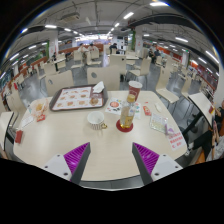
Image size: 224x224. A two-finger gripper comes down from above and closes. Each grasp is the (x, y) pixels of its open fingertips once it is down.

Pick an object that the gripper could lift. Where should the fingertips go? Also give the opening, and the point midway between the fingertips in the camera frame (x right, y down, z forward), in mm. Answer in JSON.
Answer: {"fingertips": [[122, 101], [137, 103]], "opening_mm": 61, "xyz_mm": [70, -36, 339]}

